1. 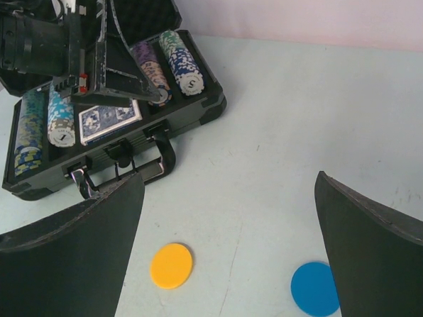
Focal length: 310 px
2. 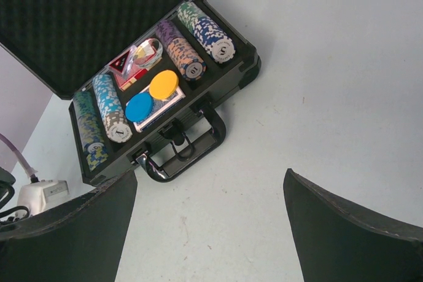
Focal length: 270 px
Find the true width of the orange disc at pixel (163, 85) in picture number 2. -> 52 millimeters
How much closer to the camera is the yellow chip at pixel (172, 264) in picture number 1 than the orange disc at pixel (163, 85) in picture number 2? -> 58 millimeters
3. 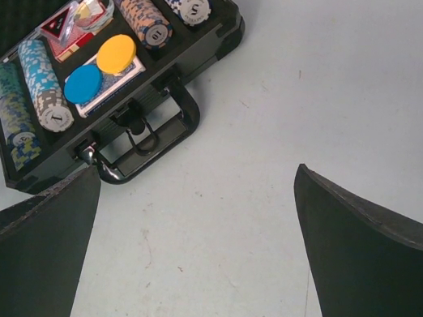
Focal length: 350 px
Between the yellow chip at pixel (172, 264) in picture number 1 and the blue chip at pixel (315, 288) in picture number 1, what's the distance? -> 157 millimeters
